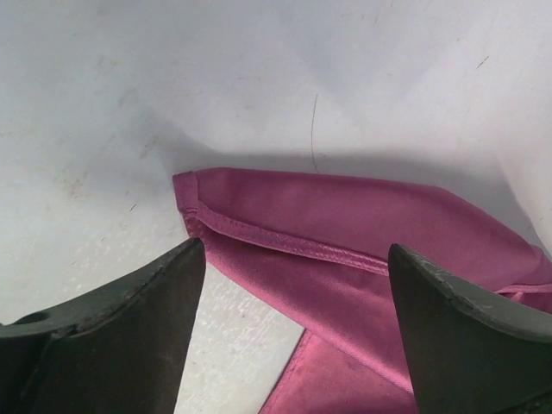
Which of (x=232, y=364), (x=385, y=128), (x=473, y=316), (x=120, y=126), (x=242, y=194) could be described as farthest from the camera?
(x=232, y=364)

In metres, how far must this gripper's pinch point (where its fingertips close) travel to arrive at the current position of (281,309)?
0.056

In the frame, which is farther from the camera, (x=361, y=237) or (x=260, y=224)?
(x=361, y=237)

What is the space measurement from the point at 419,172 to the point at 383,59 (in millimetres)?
74

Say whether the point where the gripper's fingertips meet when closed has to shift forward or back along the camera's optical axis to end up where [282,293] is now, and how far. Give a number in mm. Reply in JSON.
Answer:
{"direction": "forward", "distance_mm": 40}

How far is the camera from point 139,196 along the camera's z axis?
0.157m

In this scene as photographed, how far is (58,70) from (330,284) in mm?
154

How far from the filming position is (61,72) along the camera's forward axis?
0.129 m

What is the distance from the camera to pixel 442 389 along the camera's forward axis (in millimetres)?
91

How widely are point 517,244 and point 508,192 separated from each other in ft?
0.129

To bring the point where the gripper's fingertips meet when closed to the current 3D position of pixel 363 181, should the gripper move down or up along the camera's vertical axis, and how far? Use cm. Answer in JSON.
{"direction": "up", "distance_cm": 3.2}

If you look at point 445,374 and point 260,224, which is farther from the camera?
point 260,224

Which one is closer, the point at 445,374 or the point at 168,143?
the point at 445,374

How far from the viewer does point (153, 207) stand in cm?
16.2

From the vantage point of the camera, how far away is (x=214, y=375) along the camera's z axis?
218 millimetres

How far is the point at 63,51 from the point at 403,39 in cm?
14.5

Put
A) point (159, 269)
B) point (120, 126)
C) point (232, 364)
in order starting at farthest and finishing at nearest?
point (232, 364)
point (120, 126)
point (159, 269)

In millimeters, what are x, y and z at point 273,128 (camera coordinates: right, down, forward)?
(-1, -35, 169)

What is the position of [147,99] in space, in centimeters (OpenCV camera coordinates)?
(-4.9, -4.1, 14.3)

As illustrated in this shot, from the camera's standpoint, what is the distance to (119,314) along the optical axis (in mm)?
83

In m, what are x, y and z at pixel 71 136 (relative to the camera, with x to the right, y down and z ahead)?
(-0.074, -0.025, 0.138)

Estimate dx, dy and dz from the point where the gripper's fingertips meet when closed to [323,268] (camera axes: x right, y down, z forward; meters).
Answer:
(0.018, 0.015, 0.049)

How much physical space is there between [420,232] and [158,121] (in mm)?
159

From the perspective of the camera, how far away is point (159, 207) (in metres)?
0.162

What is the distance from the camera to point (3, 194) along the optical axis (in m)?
0.137

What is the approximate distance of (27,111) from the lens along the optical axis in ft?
0.426

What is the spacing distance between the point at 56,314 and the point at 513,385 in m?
0.090
